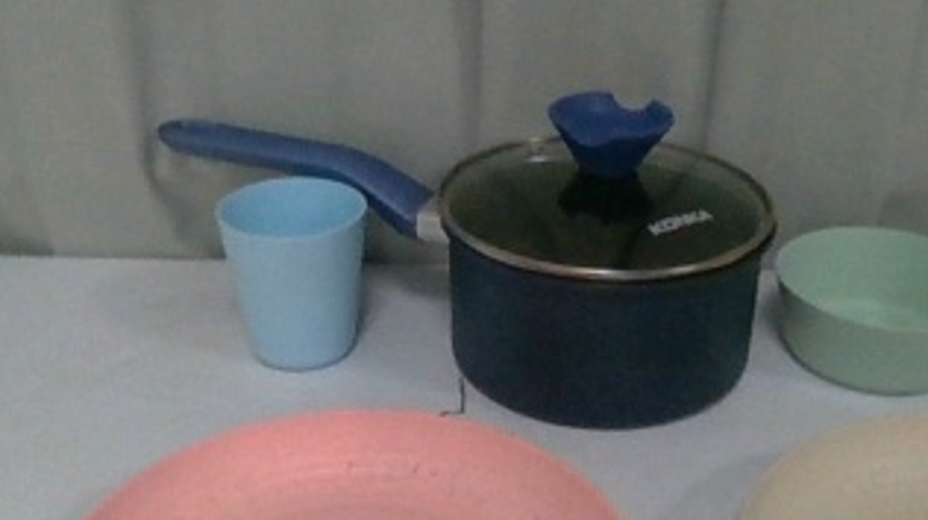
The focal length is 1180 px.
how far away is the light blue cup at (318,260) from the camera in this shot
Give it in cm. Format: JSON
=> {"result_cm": 59.1}
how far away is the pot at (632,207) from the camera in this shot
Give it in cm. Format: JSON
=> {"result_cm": 57.4}
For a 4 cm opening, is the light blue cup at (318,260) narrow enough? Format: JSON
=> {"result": false}
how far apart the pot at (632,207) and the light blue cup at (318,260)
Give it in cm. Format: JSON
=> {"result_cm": 15.9}
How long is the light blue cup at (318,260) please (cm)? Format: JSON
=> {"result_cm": 10.5}
